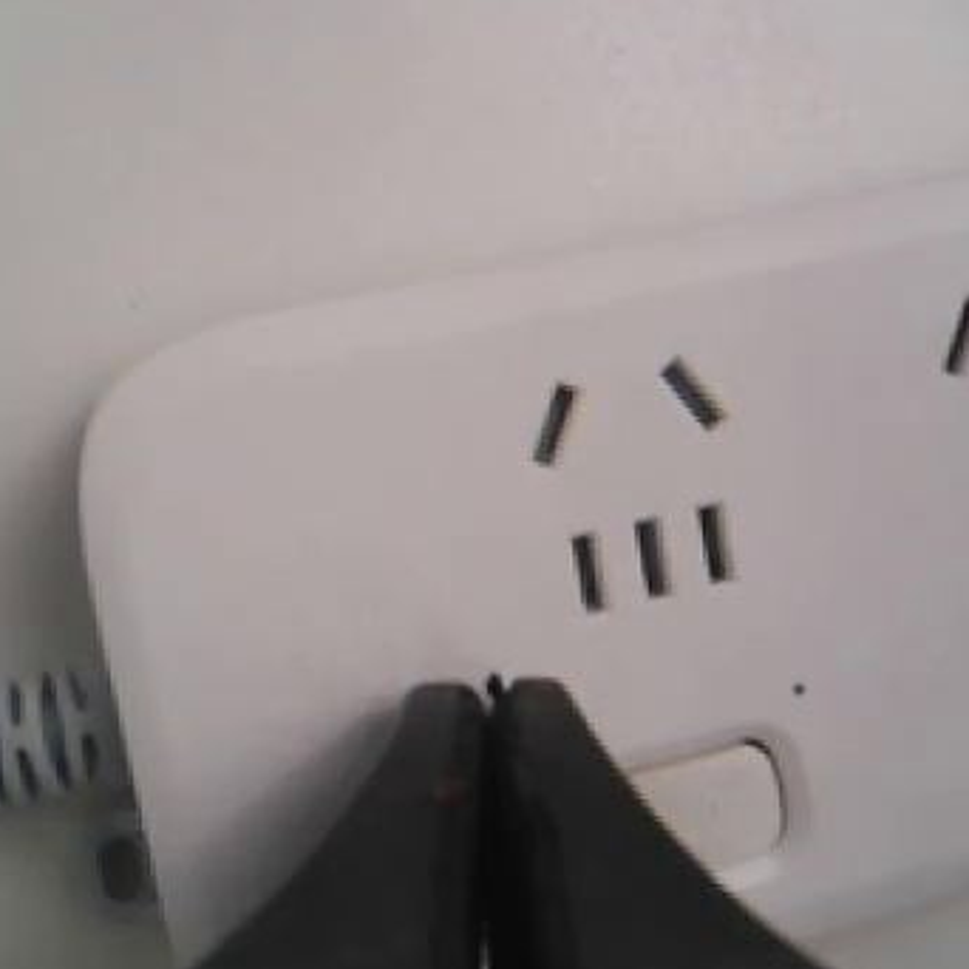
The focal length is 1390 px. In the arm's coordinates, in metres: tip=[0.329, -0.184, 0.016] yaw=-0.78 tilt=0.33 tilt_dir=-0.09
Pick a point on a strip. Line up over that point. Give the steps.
Strip: at (842, 568)
Spot straight below the gripper: (407, 723)
Gap right in the picture ≈ 0.038 m
Gap up in the picture ≈ 0.020 m
Picture right, in the arm's axes = (cos(yaw), sin(yaw)) = (cos(-0.78), sin(-0.78)) = (0.711, -0.703)
Picture up, in the arm's axes = (-sin(yaw), cos(yaw)) = (0.703, 0.711)
Move = gap right × picture right + gap up × picture up = 0.038 × (0.711, -0.703) + 0.020 × (0.703, 0.711) = (0.041, -0.012) m
New position = tip + move = (0.329, -0.184) + (0.041, -0.012) = (0.370, -0.196) m
Distance to move = √(0.041² + (-0.012)²) = 0.043 m
Lined up before moving (within 0.02 m)? 0.043 ≥ 0.02, so no
